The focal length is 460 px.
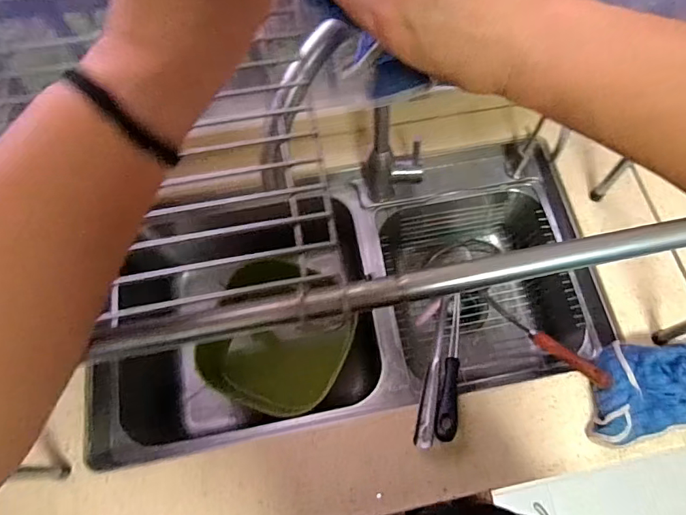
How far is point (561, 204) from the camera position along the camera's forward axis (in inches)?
30.50

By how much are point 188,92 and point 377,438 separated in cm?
56.0

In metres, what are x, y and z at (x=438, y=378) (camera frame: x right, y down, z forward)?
(0.138, 0.173, 0.657)

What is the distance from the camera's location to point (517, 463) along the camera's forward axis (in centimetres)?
60.1

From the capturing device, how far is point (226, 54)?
0.189 meters

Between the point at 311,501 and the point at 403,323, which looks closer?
the point at 311,501

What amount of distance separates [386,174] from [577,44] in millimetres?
534

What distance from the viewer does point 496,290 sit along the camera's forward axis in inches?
35.03

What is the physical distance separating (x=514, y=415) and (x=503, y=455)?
55mm

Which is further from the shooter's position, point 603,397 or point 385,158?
point 385,158

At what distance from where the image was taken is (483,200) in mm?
858

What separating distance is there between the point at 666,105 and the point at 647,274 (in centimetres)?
59.4

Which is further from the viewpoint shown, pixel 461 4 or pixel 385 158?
pixel 385 158

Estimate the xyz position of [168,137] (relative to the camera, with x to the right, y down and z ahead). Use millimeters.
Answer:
(-67, -46, 187)

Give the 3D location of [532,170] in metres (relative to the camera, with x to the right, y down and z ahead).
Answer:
(0.342, -0.157, 0.811)

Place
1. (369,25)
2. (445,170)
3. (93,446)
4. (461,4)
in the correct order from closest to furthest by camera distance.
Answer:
(461,4), (369,25), (93,446), (445,170)

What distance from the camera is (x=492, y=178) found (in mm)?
834

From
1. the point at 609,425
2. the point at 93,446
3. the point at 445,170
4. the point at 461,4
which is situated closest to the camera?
the point at 461,4

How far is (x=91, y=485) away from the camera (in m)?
0.643

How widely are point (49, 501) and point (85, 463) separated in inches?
2.12

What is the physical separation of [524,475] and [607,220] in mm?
408

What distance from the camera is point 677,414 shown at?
0.591 metres

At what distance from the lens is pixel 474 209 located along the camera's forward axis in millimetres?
872
